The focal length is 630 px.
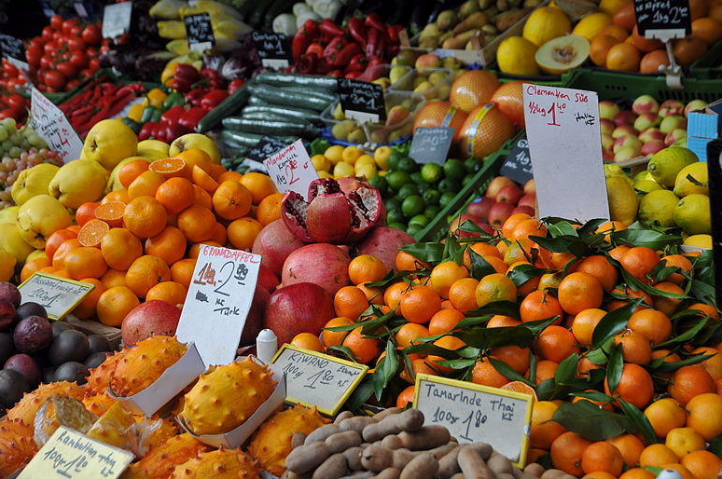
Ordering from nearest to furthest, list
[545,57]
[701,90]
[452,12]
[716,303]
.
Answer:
[716,303] → [701,90] → [545,57] → [452,12]

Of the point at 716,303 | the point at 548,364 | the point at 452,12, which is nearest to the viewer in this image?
the point at 716,303

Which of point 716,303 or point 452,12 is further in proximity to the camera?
point 452,12

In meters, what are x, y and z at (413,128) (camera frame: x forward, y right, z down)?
(4.05, 0.34, -0.72)

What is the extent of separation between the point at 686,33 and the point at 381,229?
208 cm

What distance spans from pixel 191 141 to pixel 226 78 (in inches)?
96.6

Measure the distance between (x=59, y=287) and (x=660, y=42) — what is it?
3401mm

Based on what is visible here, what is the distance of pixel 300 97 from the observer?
4.73m

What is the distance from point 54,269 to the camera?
2.60 m

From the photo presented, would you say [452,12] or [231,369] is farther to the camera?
[452,12]

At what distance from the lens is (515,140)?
11.2ft

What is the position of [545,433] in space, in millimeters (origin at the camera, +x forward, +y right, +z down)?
(1340, 392, 414)

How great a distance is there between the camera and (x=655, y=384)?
4.87 ft

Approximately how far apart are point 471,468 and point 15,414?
1152 mm

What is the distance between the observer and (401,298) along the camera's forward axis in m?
1.88

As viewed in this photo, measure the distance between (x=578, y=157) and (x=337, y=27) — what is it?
373 centimetres

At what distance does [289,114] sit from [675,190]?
3.03 meters

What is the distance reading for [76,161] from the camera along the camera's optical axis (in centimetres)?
298

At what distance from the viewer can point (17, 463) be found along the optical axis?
138cm

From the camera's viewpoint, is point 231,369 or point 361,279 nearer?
point 231,369

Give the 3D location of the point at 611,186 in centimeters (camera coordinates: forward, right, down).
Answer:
(215, 86, -18)

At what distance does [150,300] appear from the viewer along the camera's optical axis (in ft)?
7.21

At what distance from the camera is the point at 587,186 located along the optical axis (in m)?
2.08
